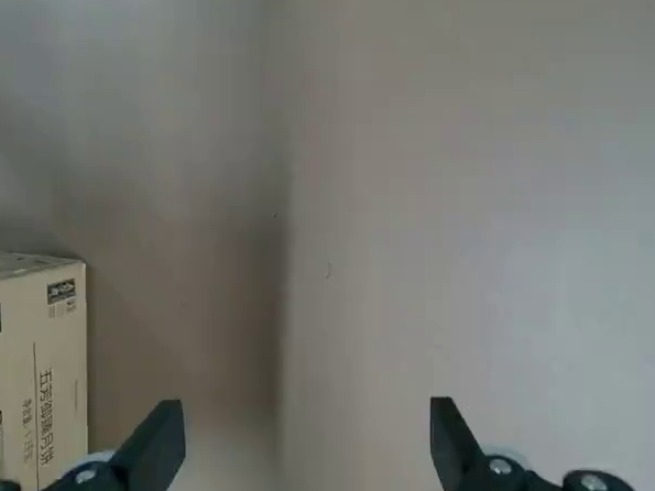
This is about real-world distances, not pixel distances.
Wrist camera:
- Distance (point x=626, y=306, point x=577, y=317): 6 cm
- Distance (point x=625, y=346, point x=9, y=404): 73 cm
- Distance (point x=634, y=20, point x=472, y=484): 60 cm
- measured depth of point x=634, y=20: 49 cm
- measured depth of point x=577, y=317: 53 cm
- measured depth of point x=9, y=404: 47 cm
